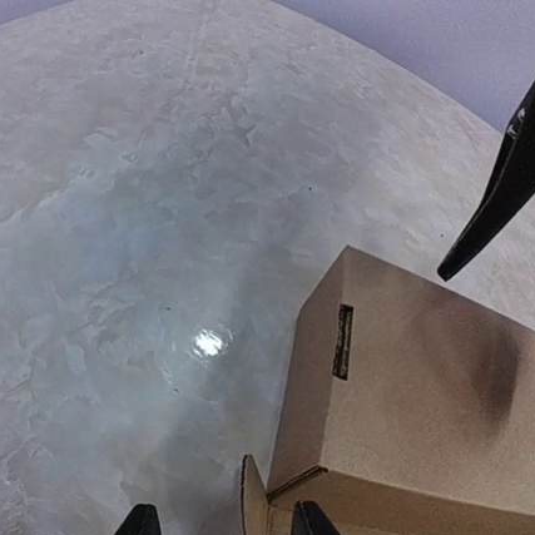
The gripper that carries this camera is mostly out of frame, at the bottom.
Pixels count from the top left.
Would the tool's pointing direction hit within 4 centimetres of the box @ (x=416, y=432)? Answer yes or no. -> no
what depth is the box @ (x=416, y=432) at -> Around 13.0 centimetres.
